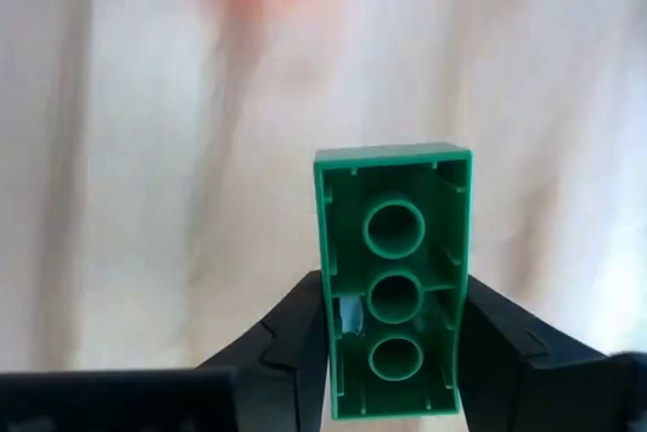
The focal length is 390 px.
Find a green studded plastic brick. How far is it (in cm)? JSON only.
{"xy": [392, 189], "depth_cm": 8.3}
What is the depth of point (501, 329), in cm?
7.0
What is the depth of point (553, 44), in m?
0.154
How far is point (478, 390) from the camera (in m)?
0.075
